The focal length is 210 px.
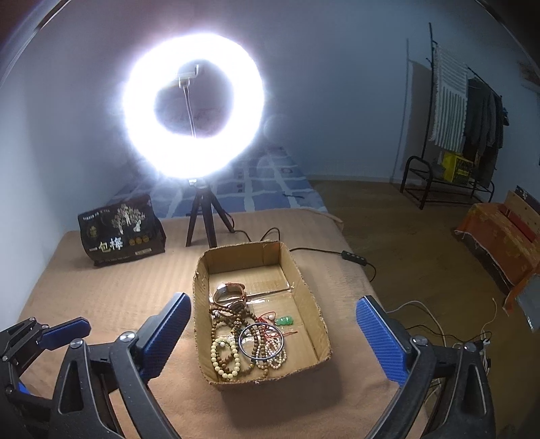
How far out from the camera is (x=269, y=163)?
111.6 cm

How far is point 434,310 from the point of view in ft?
2.132

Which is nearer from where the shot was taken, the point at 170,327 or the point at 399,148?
the point at 170,327

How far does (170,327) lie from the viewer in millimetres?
85

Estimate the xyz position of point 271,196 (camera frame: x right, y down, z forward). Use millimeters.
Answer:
(-1, -140, 765)

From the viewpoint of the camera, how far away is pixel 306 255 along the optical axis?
0.485 m

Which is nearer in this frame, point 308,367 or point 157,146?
point 308,367

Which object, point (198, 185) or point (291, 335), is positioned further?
point (198, 185)

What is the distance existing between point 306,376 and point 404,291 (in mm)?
743

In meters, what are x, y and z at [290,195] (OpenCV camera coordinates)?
(0.070, -0.147, 0.772)

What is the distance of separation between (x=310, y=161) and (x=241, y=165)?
86.0cm

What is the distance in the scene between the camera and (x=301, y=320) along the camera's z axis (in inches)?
13.20

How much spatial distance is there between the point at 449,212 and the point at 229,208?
1.905m

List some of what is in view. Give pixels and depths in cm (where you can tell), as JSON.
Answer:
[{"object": "tan blanket-covered bed", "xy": [118, 290], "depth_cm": 36.9}, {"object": "lit ring light", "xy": [194, 122]}, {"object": "dark metal bangle", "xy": [261, 340]}, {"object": "watch", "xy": [230, 293], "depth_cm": 37.9}, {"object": "cream bead bracelet", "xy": [224, 358]}, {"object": "small green pendant", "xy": [285, 320], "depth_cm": 33.3}]

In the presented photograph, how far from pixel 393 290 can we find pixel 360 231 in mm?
472

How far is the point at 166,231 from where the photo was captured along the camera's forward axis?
56.0cm

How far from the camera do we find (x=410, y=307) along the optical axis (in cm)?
68.5

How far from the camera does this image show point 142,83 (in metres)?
0.249
